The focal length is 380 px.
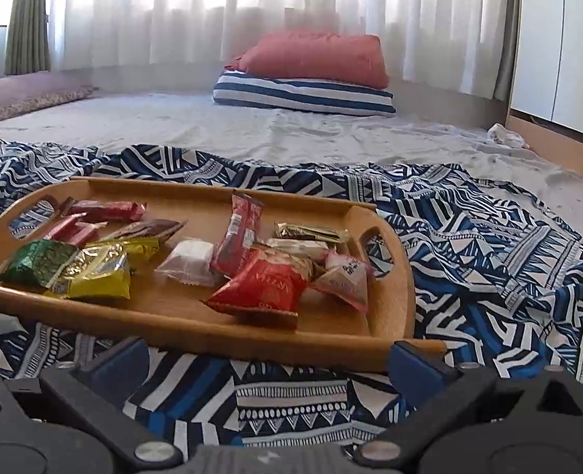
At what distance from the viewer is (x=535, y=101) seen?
118.4 cm

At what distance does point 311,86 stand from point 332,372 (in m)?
1.188

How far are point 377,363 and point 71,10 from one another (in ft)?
6.445

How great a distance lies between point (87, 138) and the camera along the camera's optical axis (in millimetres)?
725

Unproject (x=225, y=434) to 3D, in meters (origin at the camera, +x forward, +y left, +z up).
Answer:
(0.174, 0.032, -0.099)

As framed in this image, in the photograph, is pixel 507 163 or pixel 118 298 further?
pixel 507 163

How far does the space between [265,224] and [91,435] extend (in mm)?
339

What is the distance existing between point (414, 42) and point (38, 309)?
5.597 feet

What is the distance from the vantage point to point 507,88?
4.812ft

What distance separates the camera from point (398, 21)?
1.455 m

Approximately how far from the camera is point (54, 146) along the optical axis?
0.622 meters

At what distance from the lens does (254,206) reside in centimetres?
39.1

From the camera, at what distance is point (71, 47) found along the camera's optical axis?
4.825 feet

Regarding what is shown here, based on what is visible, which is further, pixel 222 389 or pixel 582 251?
pixel 582 251

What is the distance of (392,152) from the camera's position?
0.822m

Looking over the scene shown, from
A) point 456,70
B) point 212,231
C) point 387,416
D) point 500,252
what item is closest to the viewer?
point 387,416

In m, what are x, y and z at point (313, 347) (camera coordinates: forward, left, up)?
(0.218, -0.013, -0.063)
